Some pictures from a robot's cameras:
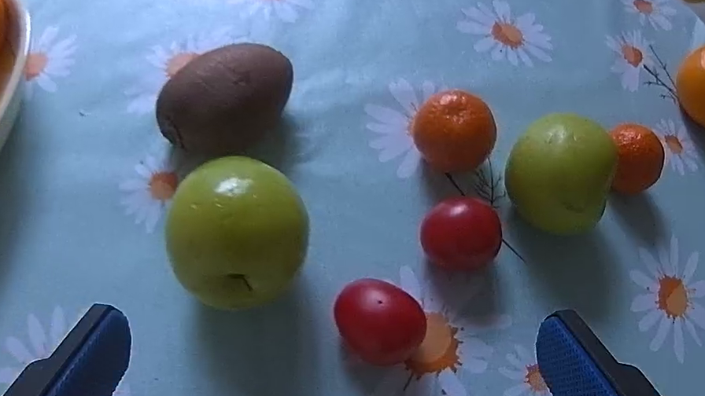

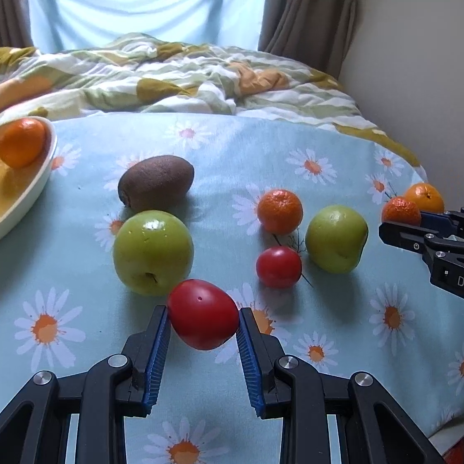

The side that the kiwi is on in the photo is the left.
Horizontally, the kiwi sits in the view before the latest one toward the left.
